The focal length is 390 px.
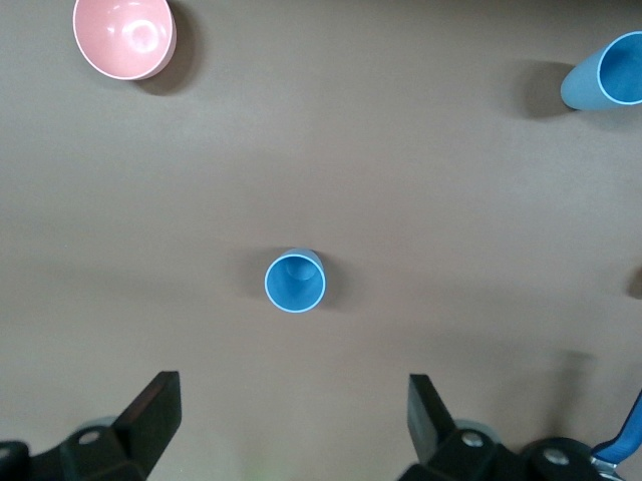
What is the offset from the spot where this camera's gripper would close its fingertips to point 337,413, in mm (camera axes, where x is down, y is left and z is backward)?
(227, -34, -484)

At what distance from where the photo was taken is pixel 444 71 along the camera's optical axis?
0.543 metres

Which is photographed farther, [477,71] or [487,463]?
[477,71]

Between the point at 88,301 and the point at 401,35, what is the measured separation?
2.101 ft

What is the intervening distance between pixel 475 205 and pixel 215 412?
545 millimetres

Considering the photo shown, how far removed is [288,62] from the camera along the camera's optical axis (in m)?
0.555

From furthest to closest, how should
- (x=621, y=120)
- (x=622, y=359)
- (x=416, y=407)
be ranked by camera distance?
(x=622, y=359)
(x=621, y=120)
(x=416, y=407)

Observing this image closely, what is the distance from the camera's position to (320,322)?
621 mm

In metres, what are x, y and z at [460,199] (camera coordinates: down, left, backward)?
(-0.062, -0.203, -0.572)

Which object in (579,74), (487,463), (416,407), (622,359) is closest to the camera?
(487,463)

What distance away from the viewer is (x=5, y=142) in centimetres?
60.2

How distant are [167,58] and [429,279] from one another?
19.50 inches

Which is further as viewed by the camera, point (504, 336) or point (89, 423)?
point (89, 423)

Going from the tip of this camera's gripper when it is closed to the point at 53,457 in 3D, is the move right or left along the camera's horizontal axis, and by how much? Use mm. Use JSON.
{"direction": "left", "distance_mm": 61}

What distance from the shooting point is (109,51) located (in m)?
0.549

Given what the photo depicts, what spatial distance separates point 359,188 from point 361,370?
0.293 metres

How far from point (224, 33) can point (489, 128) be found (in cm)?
40.4

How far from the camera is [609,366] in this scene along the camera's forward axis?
0.602m

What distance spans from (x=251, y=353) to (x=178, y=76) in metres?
0.443

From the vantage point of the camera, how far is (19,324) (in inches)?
25.82

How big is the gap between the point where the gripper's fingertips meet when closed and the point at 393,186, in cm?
45.0

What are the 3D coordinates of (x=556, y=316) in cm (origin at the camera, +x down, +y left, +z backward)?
(11.4, -35.9, -59.3)

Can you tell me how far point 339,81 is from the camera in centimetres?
55.5

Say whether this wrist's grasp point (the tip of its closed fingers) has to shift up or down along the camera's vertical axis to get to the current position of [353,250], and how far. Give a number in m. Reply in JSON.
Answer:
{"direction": "up", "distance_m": 0.048}

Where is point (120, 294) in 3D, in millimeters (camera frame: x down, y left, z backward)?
(86, 333, -635)

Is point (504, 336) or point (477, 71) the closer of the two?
point (477, 71)

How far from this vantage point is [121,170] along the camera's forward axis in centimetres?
59.8
